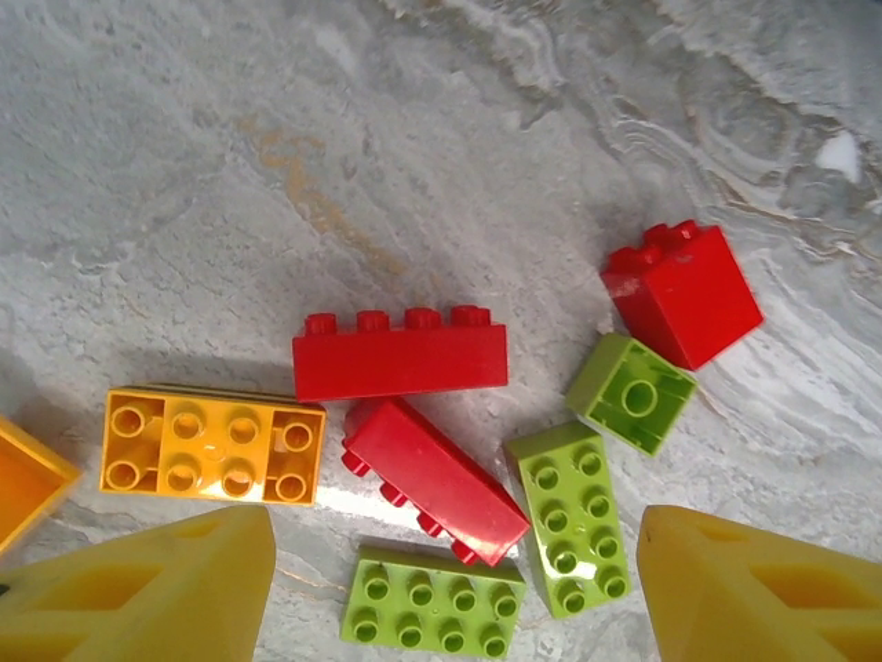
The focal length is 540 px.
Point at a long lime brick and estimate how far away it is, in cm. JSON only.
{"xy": [580, 566], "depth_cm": 19.2}
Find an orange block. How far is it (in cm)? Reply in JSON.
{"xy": [190, 442], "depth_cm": 16.2}
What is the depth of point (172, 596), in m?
0.063
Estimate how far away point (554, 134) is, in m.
0.193
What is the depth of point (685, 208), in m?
0.206
